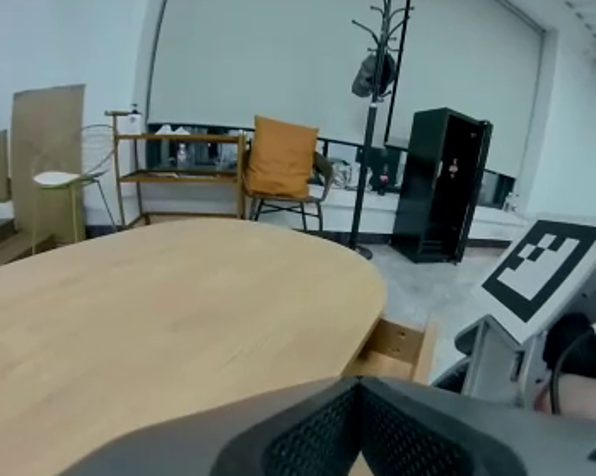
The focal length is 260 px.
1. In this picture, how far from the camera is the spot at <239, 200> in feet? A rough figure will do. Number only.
5
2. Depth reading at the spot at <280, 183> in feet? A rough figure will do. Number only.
5
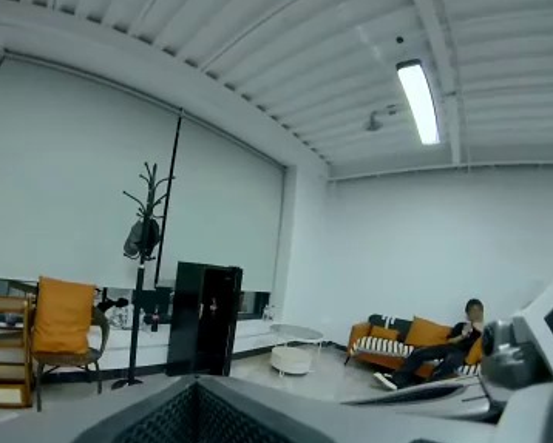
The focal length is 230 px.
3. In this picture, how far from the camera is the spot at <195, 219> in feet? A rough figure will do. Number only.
7
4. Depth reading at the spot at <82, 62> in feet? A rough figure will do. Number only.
5
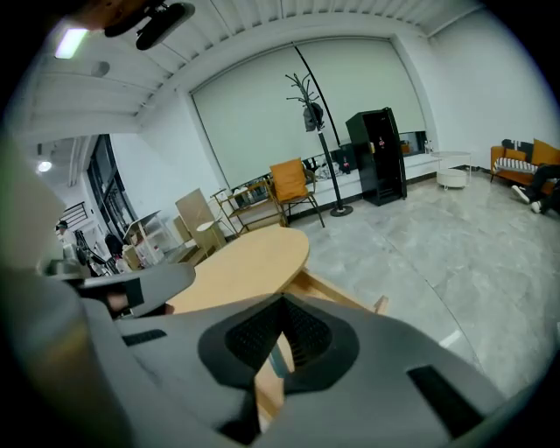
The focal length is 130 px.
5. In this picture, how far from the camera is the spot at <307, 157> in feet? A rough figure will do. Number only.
6
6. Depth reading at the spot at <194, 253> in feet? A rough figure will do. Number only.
6
